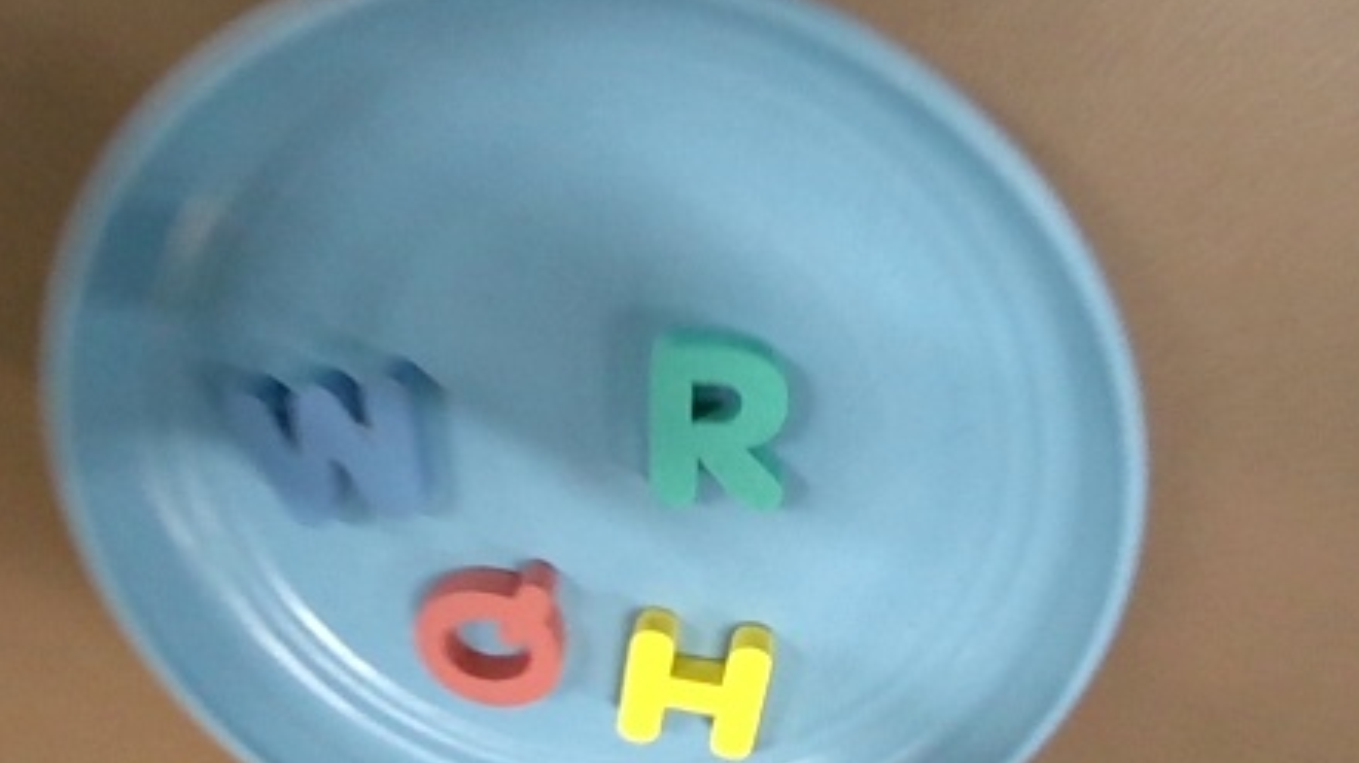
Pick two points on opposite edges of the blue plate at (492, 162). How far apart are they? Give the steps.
Physical size ≈ 19.4 cm
Edge pixels: (100, 171), (1092, 667)
Size in the image = √((1092 - 100)² + (667 - 171)²) = 1109 px
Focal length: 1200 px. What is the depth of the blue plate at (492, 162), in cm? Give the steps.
Distance = focal length × physical size / size in the image = 1200 × 19.4 / 1109 = 21.0 cm
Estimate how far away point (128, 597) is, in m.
0.242
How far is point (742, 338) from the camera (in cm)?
21.9
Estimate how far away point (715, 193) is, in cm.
20.8
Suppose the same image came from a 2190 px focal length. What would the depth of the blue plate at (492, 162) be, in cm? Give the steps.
Distance = focal length × physical size / size in the image = 2190 × 19.4 / 1109 = 38.3 cm
